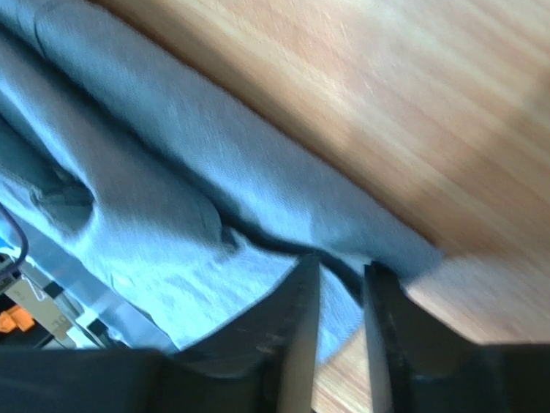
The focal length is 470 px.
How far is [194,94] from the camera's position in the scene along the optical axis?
0.14 m

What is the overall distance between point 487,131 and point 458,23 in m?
0.02

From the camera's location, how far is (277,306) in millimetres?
100

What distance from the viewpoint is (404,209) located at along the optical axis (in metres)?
0.12

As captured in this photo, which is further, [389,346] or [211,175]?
[211,175]

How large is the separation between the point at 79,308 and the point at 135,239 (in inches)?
34.38

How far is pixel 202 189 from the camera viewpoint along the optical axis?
159mm

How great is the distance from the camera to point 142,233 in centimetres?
16.2

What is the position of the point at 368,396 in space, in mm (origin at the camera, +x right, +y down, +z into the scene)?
(51, 103, 250)

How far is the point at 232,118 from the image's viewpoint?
0.14 meters

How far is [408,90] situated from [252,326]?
0.06 m

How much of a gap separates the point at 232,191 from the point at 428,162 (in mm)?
63

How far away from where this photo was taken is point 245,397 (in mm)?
56

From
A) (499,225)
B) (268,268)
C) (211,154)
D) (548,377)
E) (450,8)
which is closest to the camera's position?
(548,377)

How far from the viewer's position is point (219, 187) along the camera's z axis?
5.89 inches

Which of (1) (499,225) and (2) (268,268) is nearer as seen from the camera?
(1) (499,225)

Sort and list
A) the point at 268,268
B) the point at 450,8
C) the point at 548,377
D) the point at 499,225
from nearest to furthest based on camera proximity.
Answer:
the point at 548,377 → the point at 450,8 → the point at 499,225 → the point at 268,268

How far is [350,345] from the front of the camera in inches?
8.44

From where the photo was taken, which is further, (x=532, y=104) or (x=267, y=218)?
(x=267, y=218)

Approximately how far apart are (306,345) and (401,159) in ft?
0.18

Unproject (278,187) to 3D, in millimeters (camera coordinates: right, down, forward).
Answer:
(1, -5, 134)

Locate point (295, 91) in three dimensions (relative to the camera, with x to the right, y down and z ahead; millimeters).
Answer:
(5, -29, 121)
